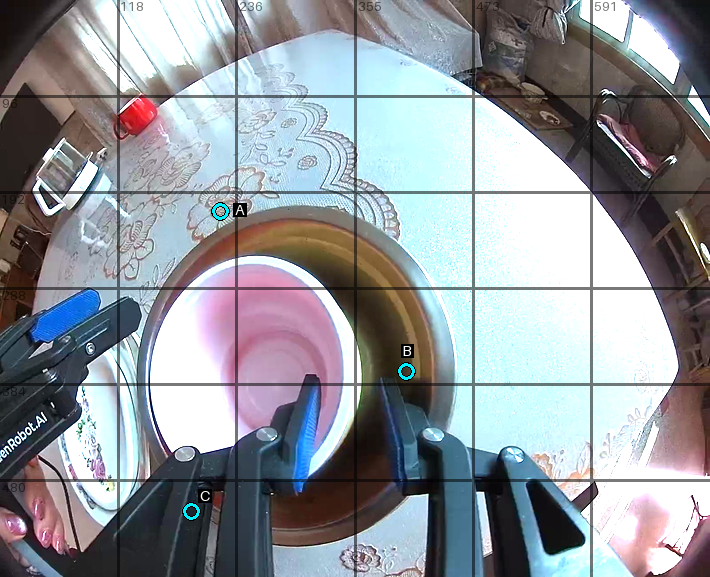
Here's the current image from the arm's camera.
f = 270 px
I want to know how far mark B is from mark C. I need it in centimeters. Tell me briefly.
They're about 9.9cm apart.
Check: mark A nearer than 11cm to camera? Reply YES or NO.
NO
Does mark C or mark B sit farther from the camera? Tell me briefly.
Mark B, I'd say.
